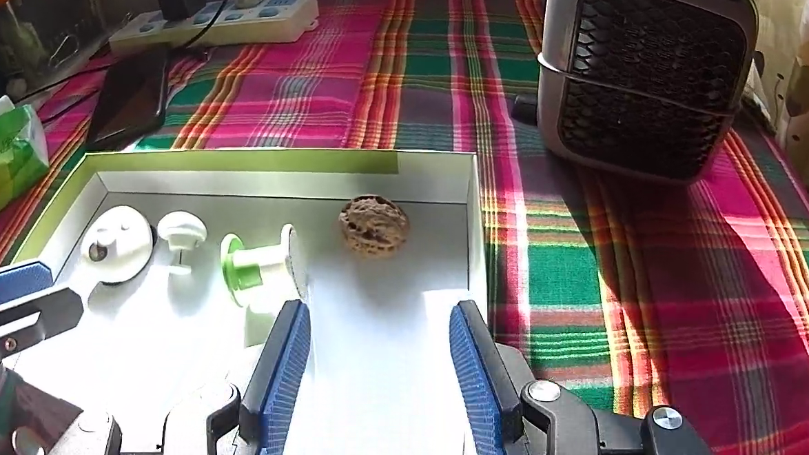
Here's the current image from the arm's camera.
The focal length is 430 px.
If the photo were read like a map with north at the top, which of the white suction hook at <116, 249> or the power strip at <227, 21> would be further south?
The white suction hook
If a robot used the power strip at <227, 21>'s position as its estimate of where the brown walnut at <374, 223> is, which way would that estimate be off in the image, left or right?
Left
If the image were flipped so that up becomes down, which side of the green-and-white spool at <258, 269> would the grey fan heater at <643, 52> be on, right or left?
Right
If sunlight bounced off a mirror at the grey fan heater at <643, 52> and landed on the small white knob at <182, 231>, which way in the frame would the reflected light travel, right or left?
Left
If I tell someone standing where the camera is to look right of the white suction hook at <116, 249> to find the brown walnut at <374, 223>, is that correct advice?
Yes
Which of the power strip at <227, 21> or the small white knob at <182, 231> could a straight wire from the camera reach only using the longer length?
The power strip
